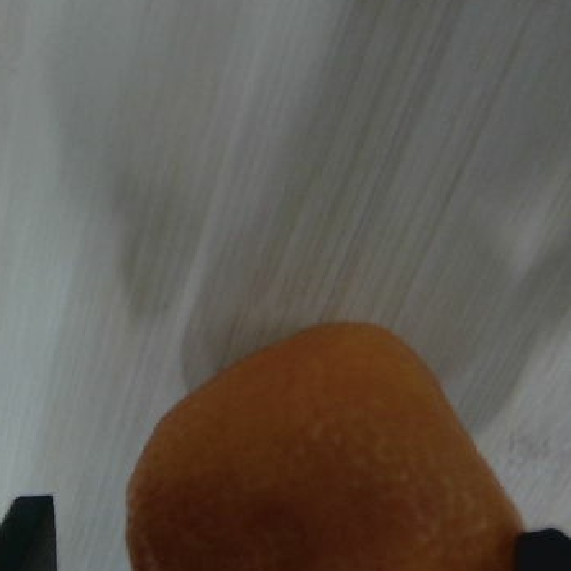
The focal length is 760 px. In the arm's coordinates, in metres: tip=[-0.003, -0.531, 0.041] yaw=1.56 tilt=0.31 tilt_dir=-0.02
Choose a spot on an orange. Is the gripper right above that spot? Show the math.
Orange: at (324, 486)
Where the gripper would land: (271, 417)
Offset right in the picture ≈ 0.007 m
Offset up in the picture ≈ 0.024 m, ignoring height (the point only appears below the landing spot because of the viewpoint)
Picture right, in the arm's axes = (cos(yaw), sin(yaw)) = (cos(1.56), sin(1.56)) = (0.011, 1.000)
Picture up, in the arm's axes = (-sin(yaw), cos(yaw)) = (-1.000, 0.011)
Move = offset right × picture right + offset up × picture up = 0.007 × (0.011, 1.000) + 0.024 × (-1.000, 0.011) = (-0.024, 0.007) m
Target = tip + move = (-0.003, -0.531) + (-0.024, 0.007) = (-0.027, -0.524) m
Length of the move = √((-0.024)² + 0.007²) = 0.025 m
Lined up (within 0.02 m)? 0.025 ≥ 0.02, so no
